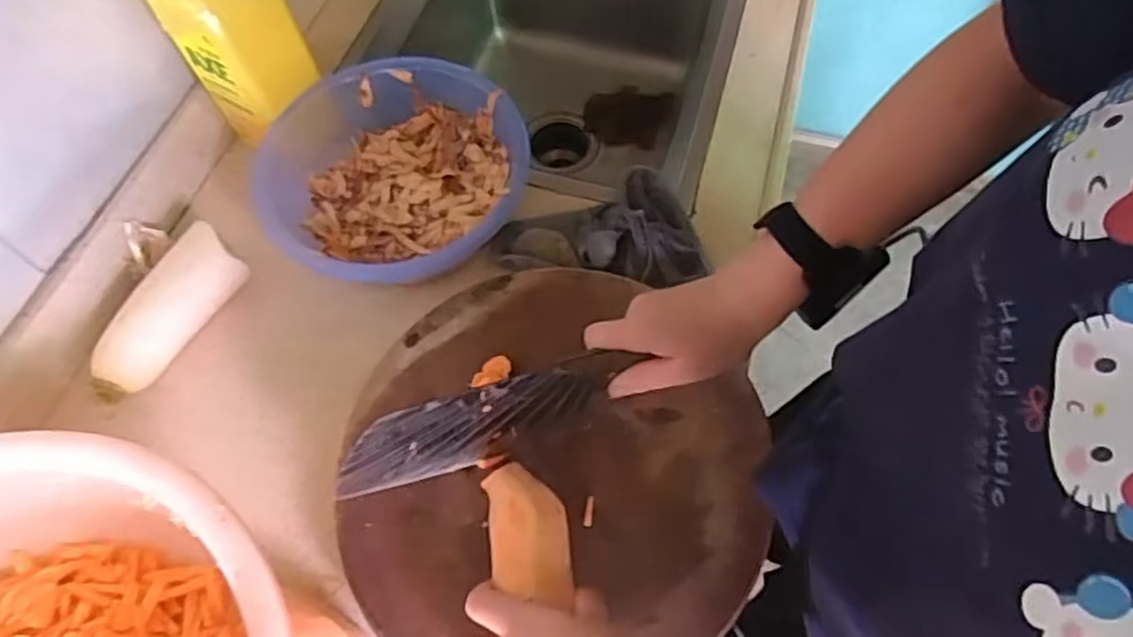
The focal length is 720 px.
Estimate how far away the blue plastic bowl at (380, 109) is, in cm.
63.1
